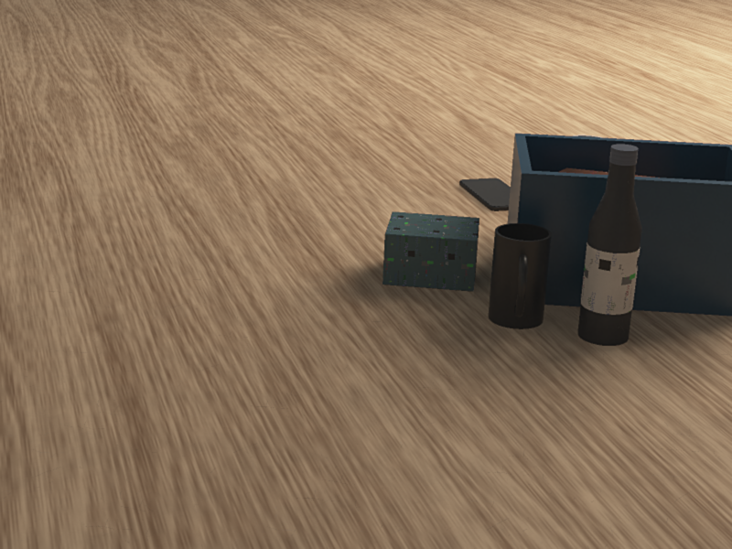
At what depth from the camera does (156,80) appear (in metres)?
2.694

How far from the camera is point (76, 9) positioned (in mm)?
3561

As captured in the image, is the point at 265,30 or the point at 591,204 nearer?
the point at 591,204

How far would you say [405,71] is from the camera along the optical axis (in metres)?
2.880

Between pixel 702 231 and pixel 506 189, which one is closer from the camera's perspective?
pixel 702 231

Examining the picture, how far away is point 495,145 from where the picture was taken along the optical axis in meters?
2.262

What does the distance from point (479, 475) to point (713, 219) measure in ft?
1.751

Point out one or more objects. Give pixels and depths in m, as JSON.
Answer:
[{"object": "mug", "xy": [519, 275], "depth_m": 1.400}, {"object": "bottle", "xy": [612, 255], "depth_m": 1.379}]

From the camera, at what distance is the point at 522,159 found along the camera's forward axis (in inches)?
60.33

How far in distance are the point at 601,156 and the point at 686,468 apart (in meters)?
0.603

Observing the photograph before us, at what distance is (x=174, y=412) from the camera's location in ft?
4.021

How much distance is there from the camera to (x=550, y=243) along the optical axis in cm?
144.3

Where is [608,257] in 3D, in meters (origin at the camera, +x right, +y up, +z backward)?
(0.276, 0.019, -1.382)

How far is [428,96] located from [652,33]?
3.873 ft

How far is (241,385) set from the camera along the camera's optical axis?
1.287 meters

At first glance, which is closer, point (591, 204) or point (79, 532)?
point (79, 532)

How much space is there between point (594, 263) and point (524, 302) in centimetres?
9.1

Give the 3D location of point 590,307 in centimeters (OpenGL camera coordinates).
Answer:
(26.1, -3.9, -141.3)
